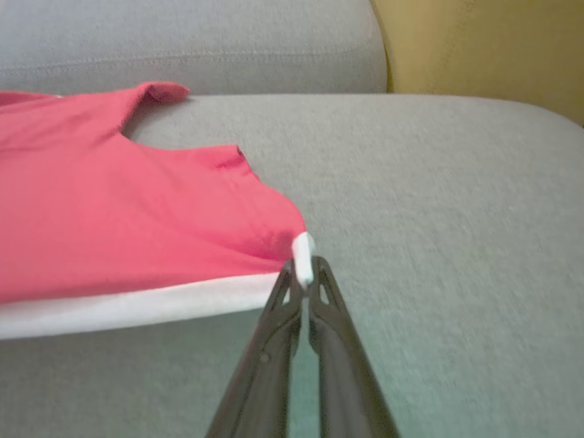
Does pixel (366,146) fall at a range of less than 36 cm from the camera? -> Yes
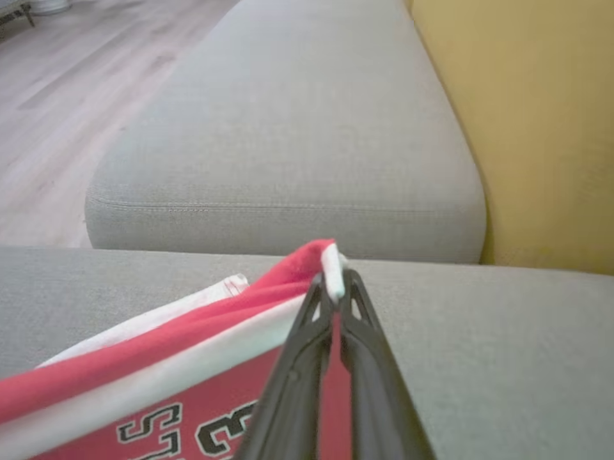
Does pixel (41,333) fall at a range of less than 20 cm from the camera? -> No
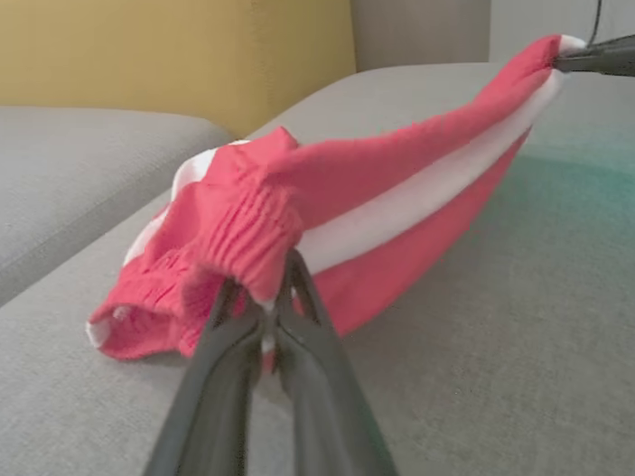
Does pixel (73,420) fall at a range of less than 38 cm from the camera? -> Yes
